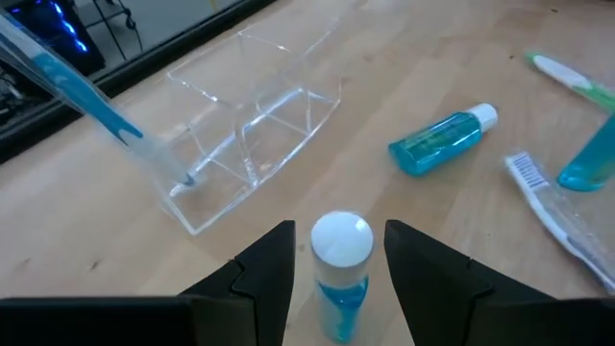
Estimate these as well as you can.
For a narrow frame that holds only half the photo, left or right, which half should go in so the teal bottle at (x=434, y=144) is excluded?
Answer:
left
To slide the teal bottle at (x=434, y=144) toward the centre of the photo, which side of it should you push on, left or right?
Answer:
right
